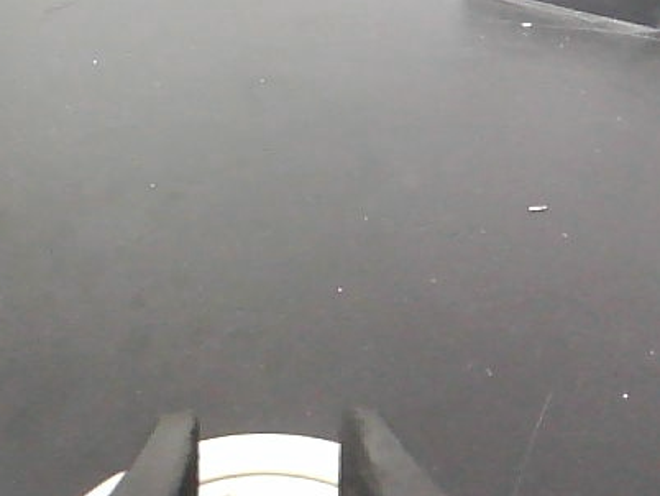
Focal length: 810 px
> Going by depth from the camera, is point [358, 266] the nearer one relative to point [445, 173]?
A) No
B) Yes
B
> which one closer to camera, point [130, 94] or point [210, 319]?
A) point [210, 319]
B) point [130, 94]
A
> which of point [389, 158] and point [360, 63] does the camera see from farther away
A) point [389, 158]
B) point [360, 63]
B
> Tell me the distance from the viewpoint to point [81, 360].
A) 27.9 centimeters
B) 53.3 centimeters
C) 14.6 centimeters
A
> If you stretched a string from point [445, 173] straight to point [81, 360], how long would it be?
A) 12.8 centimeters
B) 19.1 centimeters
B
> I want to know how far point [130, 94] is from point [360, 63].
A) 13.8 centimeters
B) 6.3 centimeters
A
